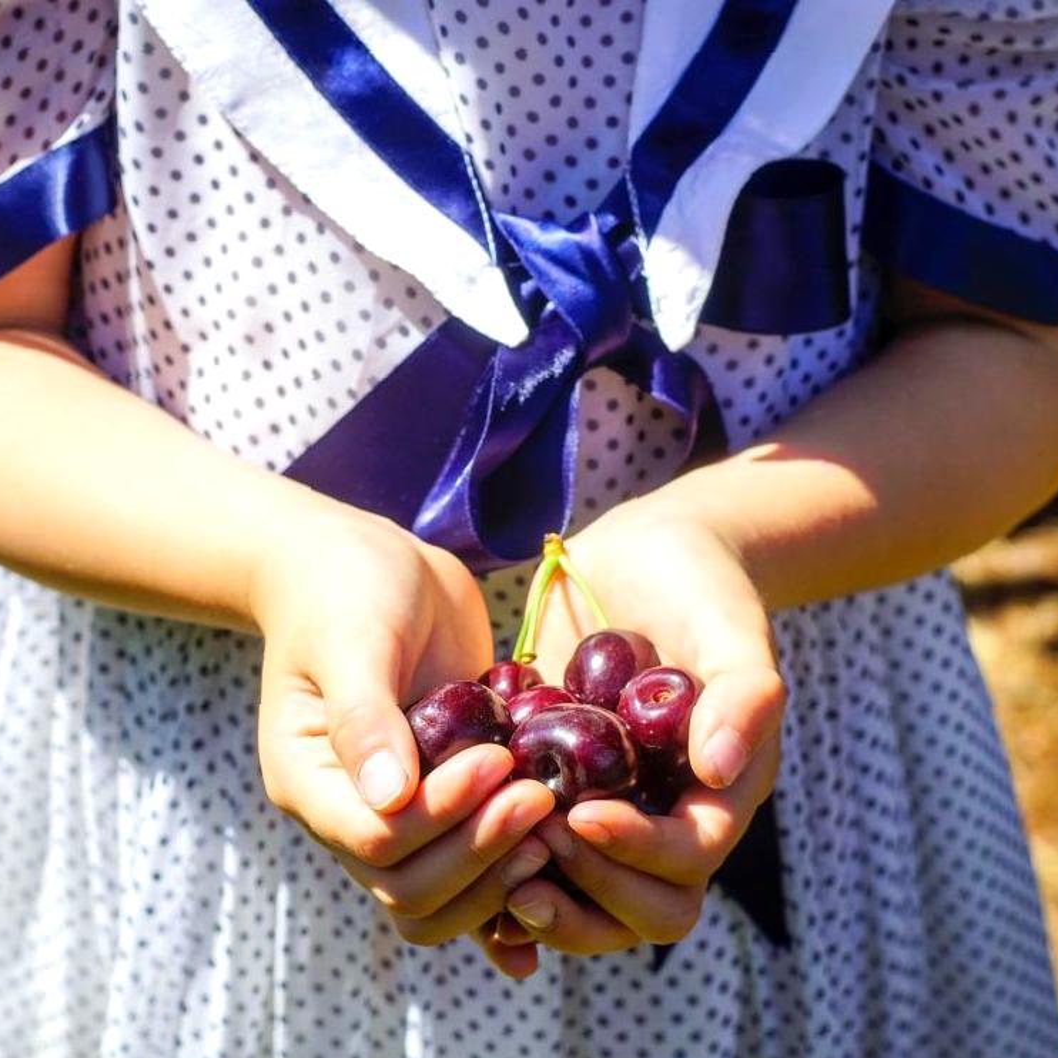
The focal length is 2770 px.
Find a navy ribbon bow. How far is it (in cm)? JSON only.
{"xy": [545, 391], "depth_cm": 62.6}
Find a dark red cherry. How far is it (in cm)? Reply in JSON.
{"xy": [575, 753], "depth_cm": 56.1}
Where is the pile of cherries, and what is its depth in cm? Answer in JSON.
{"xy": [575, 723], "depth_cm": 56.4}
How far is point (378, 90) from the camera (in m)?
0.626
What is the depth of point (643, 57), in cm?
63.0
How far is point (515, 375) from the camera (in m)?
0.628
